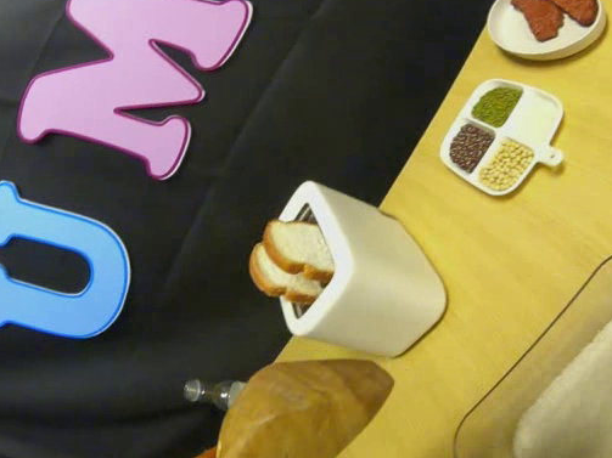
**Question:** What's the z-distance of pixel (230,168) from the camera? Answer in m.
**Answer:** About 0.638 m from the camera.

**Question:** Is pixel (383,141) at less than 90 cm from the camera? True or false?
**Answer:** True

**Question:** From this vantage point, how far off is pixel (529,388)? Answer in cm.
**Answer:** Looks like 29.5 cm.

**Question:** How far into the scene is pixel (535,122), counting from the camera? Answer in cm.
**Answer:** Depth: 39.2 cm.

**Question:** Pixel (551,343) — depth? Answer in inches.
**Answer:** 11.8 in or so.

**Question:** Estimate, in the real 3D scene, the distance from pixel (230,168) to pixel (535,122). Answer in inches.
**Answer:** That's roughly 18.6 in.

